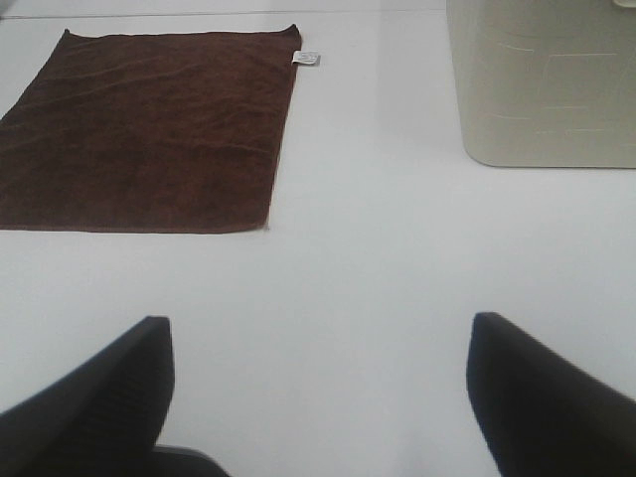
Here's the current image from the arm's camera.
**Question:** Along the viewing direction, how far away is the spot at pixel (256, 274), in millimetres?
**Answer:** 408

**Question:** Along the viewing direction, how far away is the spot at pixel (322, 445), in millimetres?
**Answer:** 326

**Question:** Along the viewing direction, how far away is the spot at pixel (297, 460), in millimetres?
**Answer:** 321

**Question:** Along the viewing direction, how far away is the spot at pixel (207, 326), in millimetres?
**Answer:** 382

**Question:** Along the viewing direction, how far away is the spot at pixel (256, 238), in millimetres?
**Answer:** 431

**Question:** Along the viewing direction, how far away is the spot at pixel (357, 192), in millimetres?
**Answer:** 458

